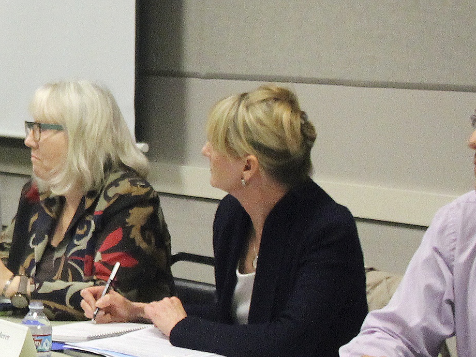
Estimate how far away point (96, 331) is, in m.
2.35
